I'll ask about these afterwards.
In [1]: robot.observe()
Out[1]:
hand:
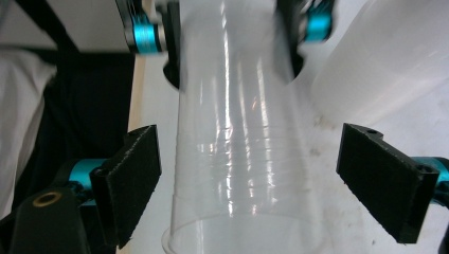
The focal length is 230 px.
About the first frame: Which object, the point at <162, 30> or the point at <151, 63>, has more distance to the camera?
The point at <151, 63>.
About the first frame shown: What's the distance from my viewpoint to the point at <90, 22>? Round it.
About 93 centimeters.
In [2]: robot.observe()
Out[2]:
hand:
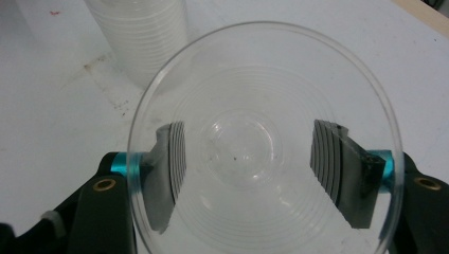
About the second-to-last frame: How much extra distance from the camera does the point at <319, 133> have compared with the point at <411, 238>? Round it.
About 14 centimeters.
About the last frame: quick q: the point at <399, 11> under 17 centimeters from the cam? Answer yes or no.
No.
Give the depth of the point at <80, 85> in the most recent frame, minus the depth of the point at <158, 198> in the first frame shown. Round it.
3 centimeters.
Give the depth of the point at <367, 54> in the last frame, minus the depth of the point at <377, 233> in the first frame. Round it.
8 centimeters.
